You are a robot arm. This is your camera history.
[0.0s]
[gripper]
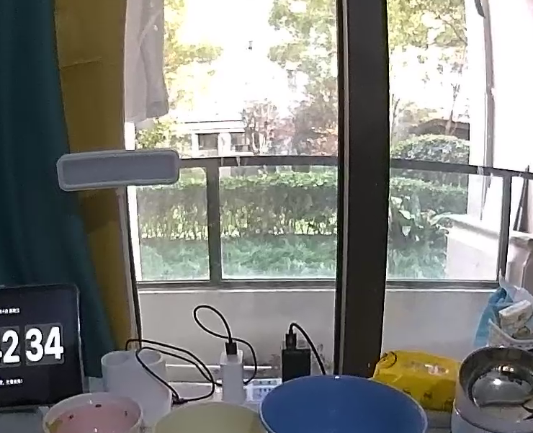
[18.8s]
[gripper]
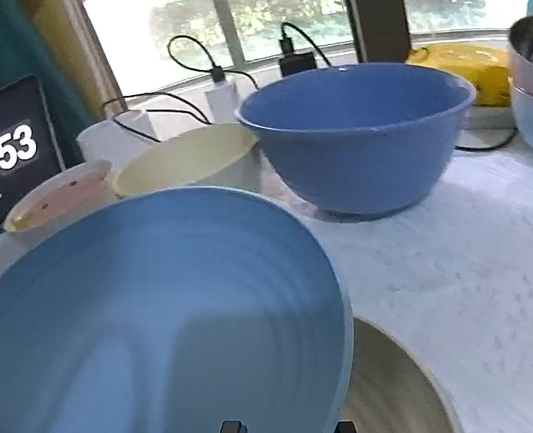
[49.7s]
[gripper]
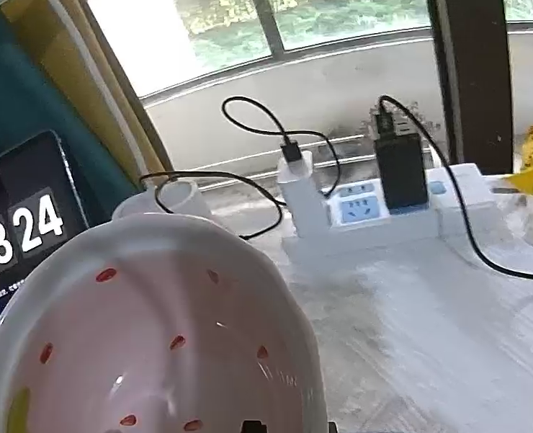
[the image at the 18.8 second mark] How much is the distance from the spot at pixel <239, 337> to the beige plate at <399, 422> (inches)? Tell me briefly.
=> ~2.9 inches
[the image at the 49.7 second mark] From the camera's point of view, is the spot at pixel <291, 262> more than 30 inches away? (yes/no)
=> no
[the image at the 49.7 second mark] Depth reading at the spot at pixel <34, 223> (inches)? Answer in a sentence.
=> The camera is 16.6 inches from the spot at pixel <34, 223>.
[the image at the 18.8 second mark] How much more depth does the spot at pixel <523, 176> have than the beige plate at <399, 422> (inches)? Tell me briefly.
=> Roughly 5.9 inches farther from the camera.
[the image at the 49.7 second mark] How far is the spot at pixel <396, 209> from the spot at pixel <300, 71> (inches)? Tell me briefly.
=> Best guess: 62.1 inches.
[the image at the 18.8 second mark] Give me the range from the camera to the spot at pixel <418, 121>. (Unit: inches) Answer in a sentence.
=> Its depth is about 9.2 inches.
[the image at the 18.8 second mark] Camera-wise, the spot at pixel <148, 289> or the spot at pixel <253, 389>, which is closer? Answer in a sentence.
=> The spot at pixel <253, 389> is closest.
